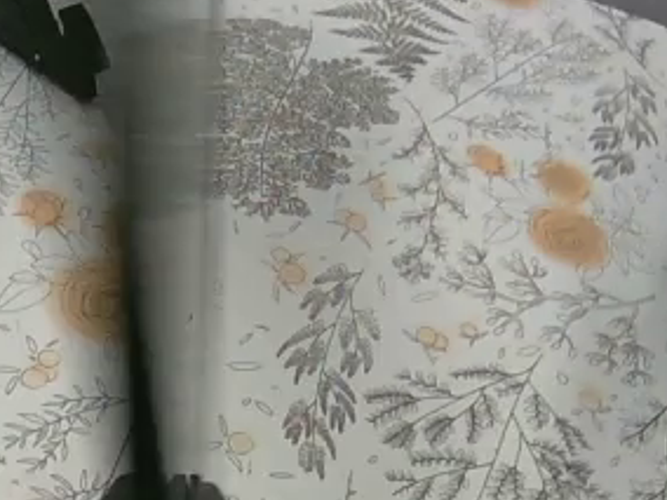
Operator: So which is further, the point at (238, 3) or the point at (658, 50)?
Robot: The point at (658, 50).
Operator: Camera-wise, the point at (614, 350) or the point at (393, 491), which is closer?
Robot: The point at (393, 491).
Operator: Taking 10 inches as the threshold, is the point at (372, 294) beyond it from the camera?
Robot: Yes.
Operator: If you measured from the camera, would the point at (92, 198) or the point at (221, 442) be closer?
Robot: The point at (221, 442).
